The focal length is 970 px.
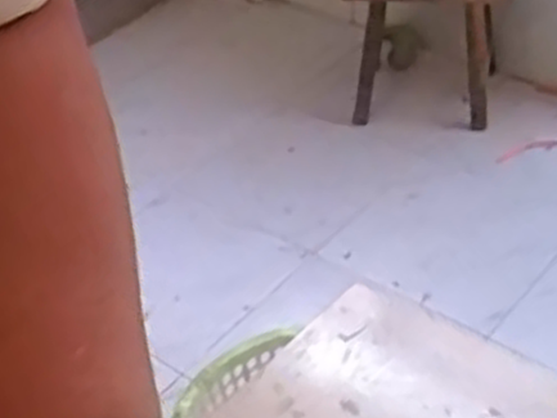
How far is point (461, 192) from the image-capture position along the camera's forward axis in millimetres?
1488

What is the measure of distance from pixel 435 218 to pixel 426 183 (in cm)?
7.1

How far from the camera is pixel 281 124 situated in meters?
1.71

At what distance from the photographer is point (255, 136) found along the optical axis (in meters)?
1.73

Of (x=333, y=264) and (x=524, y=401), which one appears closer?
(x=524, y=401)

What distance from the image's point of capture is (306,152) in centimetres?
159.8

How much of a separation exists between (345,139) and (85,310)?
1.38 m

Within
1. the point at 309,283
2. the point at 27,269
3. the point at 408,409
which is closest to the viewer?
the point at 27,269

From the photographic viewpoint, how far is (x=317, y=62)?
1.77 metres

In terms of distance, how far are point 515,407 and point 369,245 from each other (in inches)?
32.58

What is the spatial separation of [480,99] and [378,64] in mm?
200

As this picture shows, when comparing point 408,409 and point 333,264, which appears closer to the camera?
point 408,409

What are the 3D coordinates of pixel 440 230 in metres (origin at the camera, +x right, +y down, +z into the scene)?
(0.238, 0.033, 1.436)

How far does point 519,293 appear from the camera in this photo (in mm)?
1399

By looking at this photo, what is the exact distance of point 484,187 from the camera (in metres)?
1.50

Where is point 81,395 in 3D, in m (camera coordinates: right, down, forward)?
(-0.050, 0.047, 0.244)

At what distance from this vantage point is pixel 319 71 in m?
1.76

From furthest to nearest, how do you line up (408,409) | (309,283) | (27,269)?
(309,283)
(408,409)
(27,269)

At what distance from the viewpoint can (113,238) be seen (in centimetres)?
26.8

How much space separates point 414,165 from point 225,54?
20.87 inches

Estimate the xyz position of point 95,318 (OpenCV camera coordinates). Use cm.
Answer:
(-4.8, 2.9, 25.2)

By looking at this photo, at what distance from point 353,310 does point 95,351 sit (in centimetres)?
42.3
